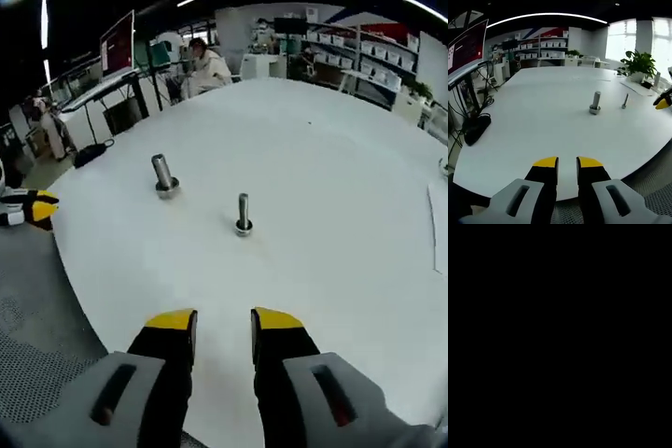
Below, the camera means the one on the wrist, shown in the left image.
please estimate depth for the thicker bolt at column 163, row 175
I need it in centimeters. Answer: 26.8 cm
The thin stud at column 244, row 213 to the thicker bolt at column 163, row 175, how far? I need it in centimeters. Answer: 13.6 cm
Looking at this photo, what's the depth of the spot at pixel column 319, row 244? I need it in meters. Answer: 0.218 m
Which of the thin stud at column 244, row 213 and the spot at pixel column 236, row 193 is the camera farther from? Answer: the spot at pixel column 236, row 193
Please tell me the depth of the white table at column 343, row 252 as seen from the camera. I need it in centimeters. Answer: 20.7 cm
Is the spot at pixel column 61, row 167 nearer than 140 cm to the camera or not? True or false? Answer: false
